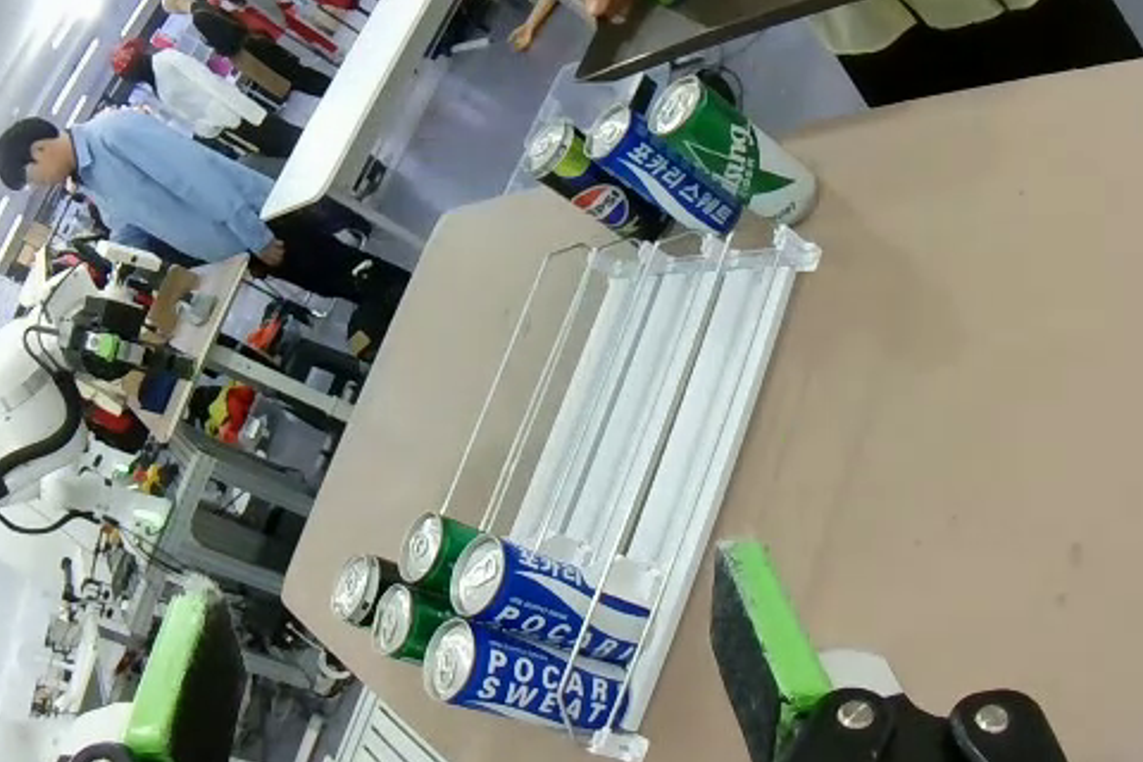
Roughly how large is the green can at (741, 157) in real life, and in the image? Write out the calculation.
Real size: about 14.0 cm
Edges: (659, 93), (808, 209)
Size in the image = sqrt((808 - 659)^2 + (209 - 93)^2) = 189 px
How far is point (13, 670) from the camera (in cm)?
225.9
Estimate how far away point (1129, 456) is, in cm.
35.9
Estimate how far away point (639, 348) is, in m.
0.711
